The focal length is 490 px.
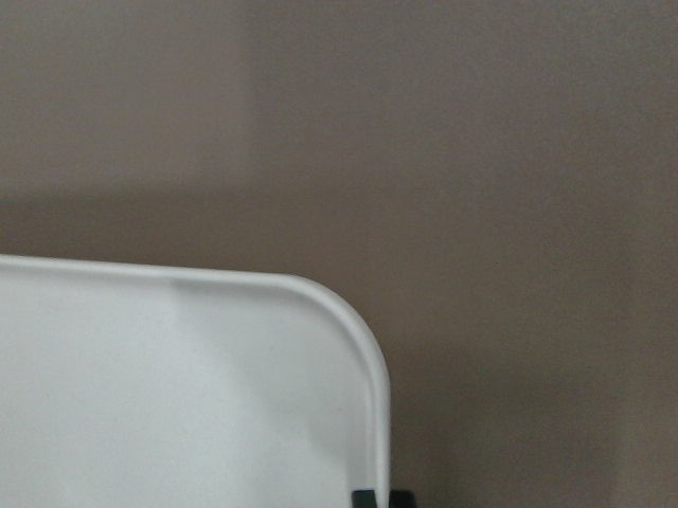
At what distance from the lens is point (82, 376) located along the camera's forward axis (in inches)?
8.87

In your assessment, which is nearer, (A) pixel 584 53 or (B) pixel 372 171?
(A) pixel 584 53

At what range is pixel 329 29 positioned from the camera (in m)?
0.187

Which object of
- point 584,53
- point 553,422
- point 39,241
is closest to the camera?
point 584,53

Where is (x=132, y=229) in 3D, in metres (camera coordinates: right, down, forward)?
(-0.099, -0.011, 0.234)

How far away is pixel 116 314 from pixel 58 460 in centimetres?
7.3

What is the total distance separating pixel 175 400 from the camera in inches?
8.48

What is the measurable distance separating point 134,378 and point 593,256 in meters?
0.195

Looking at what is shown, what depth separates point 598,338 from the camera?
0.571 feet

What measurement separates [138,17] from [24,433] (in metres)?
0.199

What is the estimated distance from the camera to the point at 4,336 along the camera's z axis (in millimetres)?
235

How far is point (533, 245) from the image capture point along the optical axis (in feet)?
0.577

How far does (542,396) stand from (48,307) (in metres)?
0.221

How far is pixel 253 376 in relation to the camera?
0.209 m

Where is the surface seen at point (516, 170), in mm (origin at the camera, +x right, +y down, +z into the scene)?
(62, -29, 174)

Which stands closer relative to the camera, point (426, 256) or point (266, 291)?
point (426, 256)

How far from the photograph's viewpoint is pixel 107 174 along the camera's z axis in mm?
234

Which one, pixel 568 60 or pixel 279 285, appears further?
pixel 279 285

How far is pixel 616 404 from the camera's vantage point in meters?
0.176

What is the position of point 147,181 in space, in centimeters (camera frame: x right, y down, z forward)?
(-8.9, -3.3, 22.7)

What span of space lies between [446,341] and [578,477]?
0.230ft

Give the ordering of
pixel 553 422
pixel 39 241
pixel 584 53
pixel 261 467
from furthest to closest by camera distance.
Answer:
pixel 39 241 → pixel 261 467 → pixel 553 422 → pixel 584 53

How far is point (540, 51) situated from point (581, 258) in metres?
0.072
